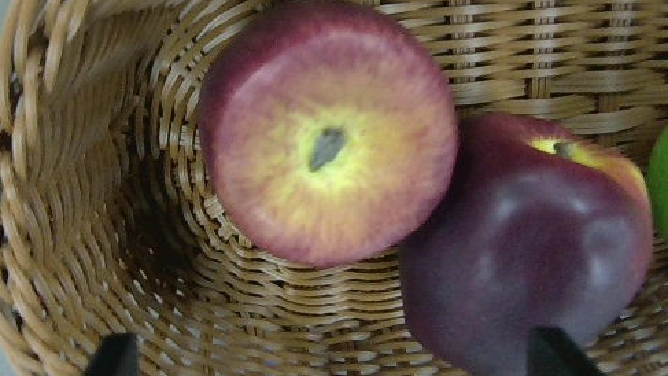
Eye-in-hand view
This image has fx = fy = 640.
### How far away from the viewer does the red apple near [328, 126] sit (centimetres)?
17.4 centimetres

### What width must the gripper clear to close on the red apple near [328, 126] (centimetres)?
7.3 centimetres

